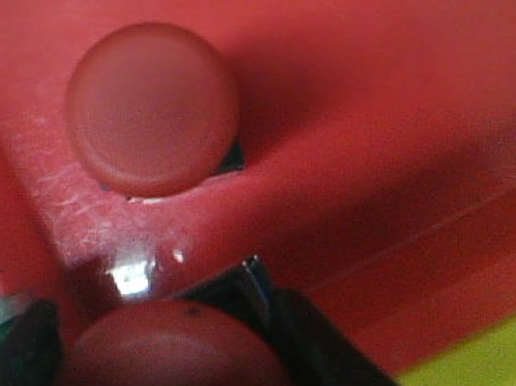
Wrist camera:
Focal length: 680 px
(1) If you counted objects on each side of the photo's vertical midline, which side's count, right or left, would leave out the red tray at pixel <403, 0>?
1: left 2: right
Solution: 1
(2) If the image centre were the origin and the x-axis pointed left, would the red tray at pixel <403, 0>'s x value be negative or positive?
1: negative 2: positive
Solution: 1
